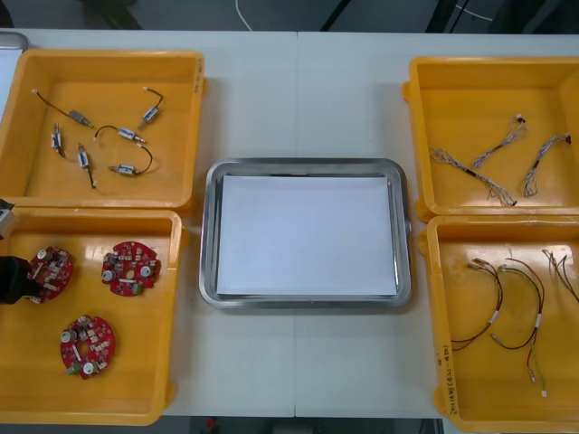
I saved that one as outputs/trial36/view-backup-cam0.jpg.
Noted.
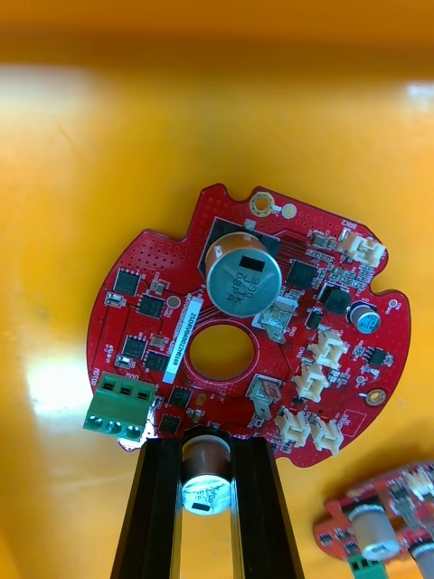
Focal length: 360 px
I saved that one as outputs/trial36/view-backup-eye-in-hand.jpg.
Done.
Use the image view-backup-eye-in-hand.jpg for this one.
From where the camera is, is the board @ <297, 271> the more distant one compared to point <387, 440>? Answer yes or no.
No
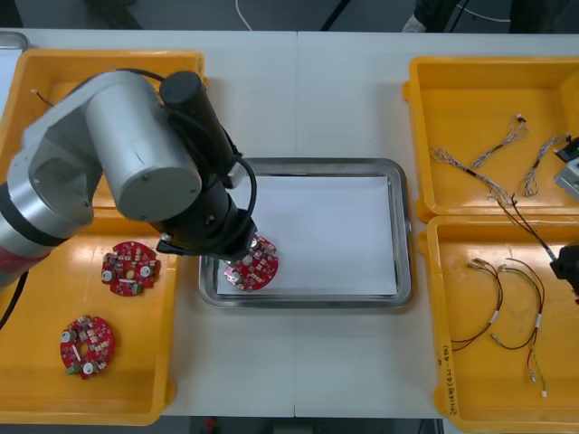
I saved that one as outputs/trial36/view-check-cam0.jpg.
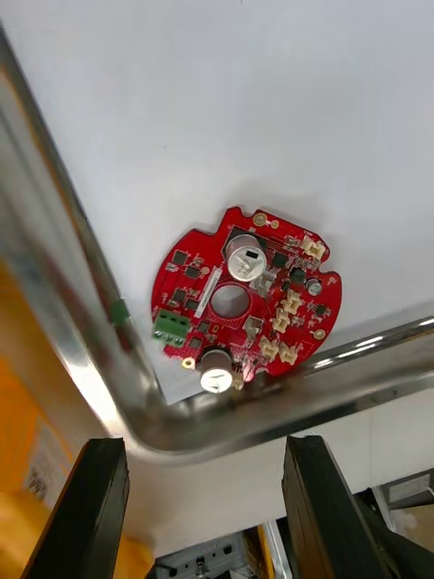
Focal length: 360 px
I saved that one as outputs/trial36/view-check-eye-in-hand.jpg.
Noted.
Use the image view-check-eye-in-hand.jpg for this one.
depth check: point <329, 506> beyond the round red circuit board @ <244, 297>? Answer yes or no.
No
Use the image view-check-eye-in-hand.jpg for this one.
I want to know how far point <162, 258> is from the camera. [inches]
Approximately 6.4 in
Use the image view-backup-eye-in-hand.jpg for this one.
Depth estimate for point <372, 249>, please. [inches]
Approximately 3.9 in
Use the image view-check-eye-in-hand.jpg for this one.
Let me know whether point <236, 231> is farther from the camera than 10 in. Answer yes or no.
No
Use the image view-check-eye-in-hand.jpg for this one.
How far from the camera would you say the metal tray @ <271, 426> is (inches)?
Approximately 7.4 in
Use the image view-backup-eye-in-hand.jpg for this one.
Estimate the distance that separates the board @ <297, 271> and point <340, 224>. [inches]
Approximately 0.7 in
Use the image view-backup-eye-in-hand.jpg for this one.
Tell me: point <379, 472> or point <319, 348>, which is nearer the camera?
Point <319, 348>
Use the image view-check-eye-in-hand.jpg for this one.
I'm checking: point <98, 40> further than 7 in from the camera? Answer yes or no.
No
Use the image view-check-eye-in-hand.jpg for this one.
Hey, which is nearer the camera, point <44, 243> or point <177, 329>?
Point <44, 243>
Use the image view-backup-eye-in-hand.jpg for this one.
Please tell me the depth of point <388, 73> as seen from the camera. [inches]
Approximately 3.4 in
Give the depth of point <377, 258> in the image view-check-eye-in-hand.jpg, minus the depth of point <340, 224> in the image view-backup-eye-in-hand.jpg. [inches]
3.4 in
